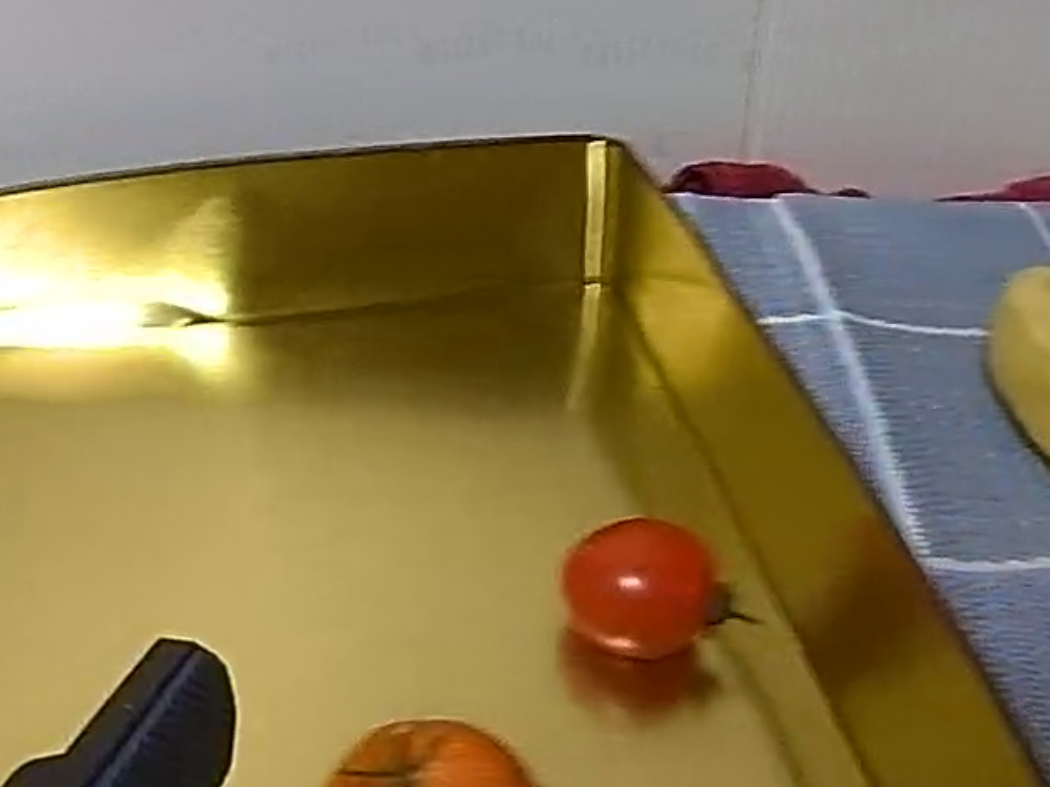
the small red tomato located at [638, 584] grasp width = 3 cm
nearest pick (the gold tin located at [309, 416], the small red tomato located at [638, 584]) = the small red tomato
